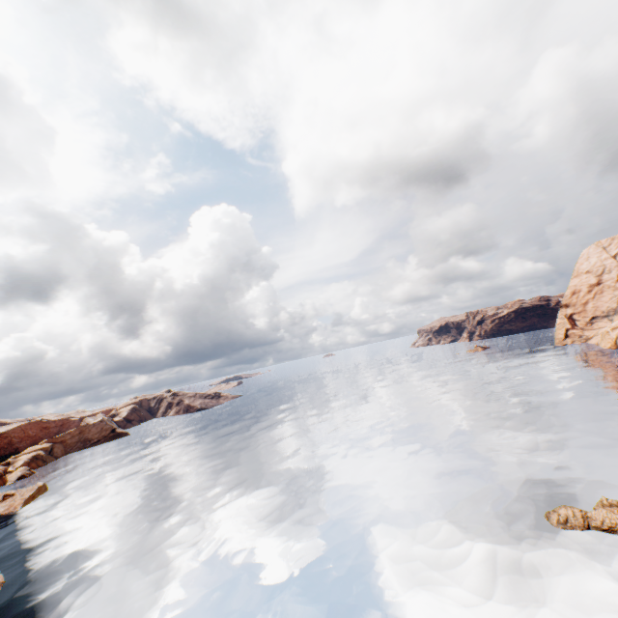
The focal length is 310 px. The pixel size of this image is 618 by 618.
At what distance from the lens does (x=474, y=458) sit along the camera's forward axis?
3275cm

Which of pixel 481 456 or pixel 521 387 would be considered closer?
pixel 481 456

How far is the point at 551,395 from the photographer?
47406 millimetres

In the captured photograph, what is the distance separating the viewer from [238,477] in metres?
42.6

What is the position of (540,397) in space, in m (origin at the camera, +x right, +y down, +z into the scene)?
(35.69, 13.64, 47.69)

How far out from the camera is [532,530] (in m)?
20.8

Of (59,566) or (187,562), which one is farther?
(59,566)

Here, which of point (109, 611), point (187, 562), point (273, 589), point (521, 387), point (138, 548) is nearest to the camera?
point (273, 589)

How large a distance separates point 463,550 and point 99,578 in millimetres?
29369

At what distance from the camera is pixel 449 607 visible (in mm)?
16594

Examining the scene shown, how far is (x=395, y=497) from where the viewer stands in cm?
2855

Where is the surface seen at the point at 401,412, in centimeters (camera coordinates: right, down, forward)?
(1683, 1895, 5641)

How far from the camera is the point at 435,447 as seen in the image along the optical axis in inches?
1483

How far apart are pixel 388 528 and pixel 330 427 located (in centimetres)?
3350

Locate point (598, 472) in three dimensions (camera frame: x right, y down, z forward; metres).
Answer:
(23.84, 13.49, 25.47)

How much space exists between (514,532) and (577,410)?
89.5ft

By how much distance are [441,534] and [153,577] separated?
75.1ft

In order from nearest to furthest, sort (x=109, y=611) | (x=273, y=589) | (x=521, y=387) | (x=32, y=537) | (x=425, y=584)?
(x=425, y=584) < (x=273, y=589) < (x=109, y=611) < (x=32, y=537) < (x=521, y=387)

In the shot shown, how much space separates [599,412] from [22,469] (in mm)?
113607

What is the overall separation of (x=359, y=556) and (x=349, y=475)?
44.6ft

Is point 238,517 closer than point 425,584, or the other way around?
point 425,584

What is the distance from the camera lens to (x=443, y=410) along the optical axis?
170 feet

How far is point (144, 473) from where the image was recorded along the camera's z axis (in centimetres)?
5444
